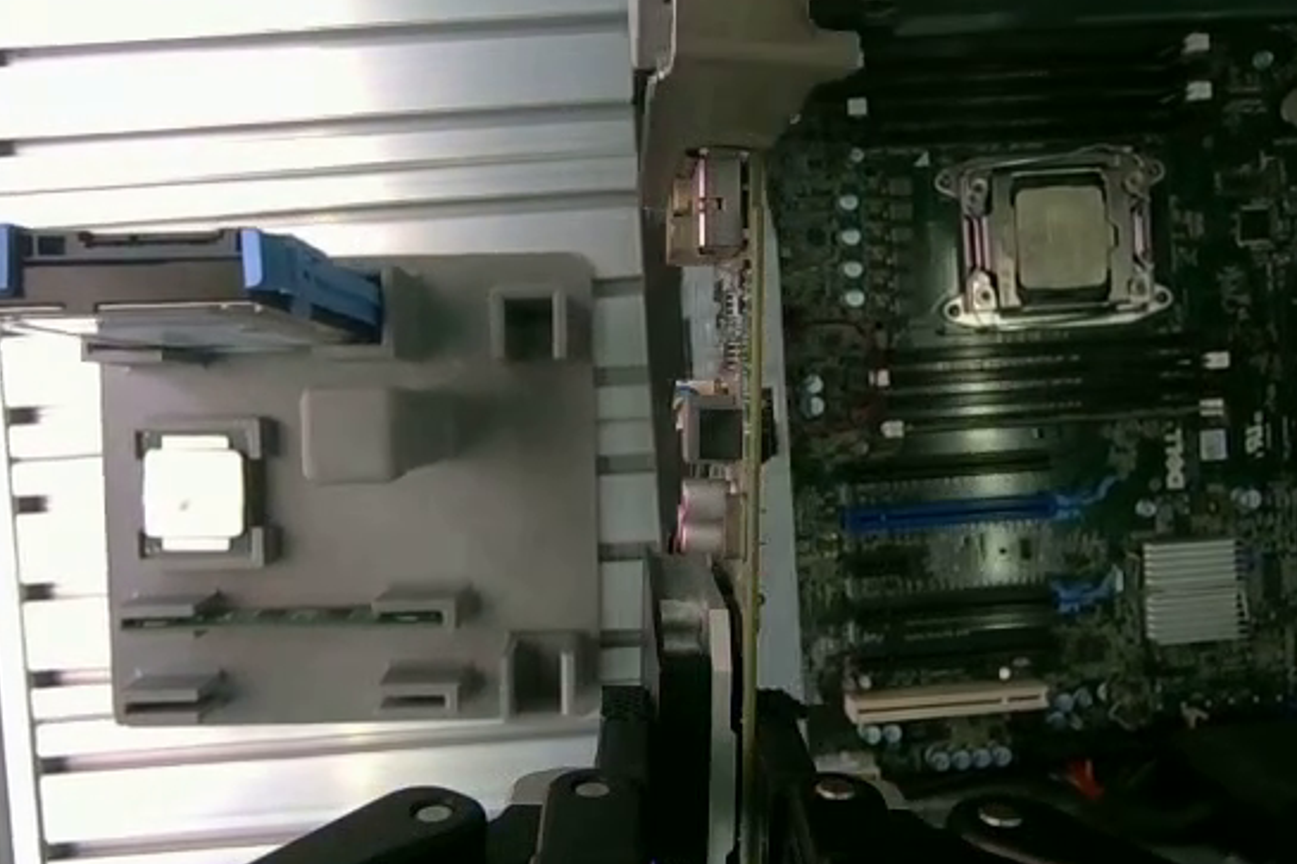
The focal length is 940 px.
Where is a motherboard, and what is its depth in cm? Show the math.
Pixel: (1076, 282)
Edge pixels: (1059, 53), (1104, 746)
Size in pixels = sqrt((1104 - 1059)**2 + (746 - 53)**2) = 694 px
Physical size ~ 30.3 cm
Depth = focal length * physical size / size in pixels = 940 * 30.3 / 694 = 41.0 cm
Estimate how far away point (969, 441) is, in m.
0.410
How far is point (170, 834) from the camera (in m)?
0.429
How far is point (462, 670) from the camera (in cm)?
41.7
